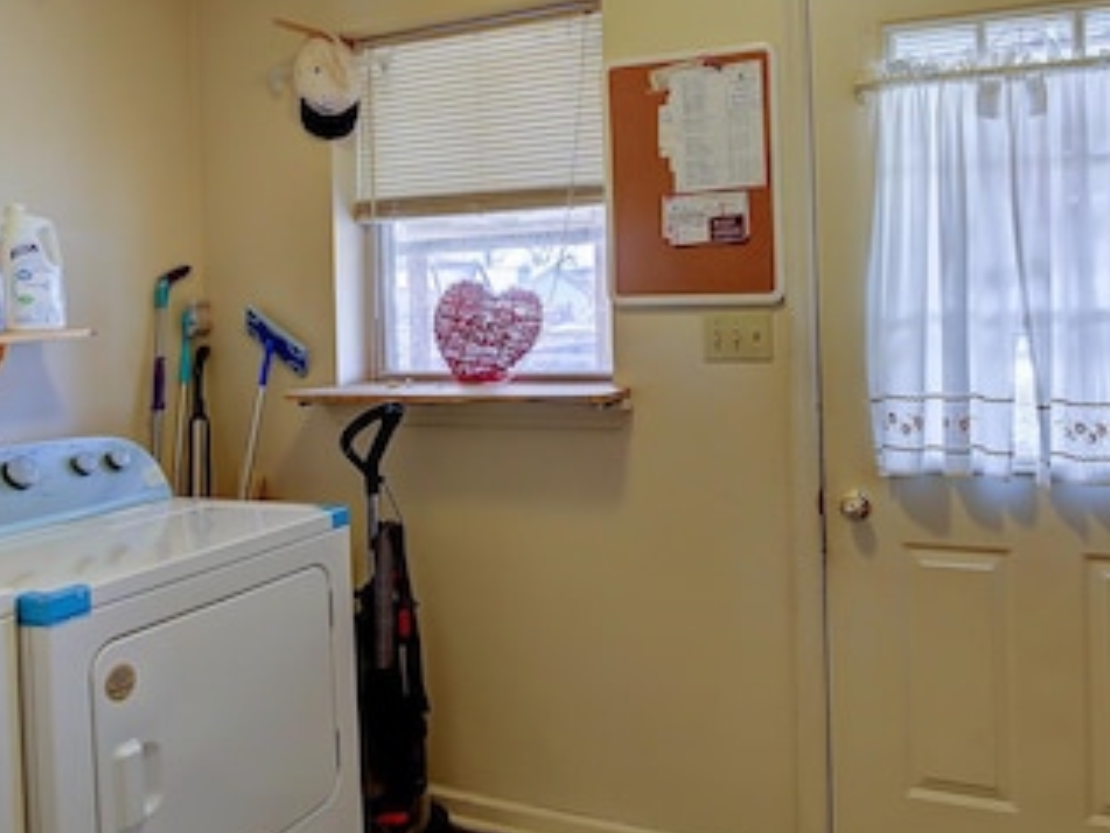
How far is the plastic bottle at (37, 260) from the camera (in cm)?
213.6
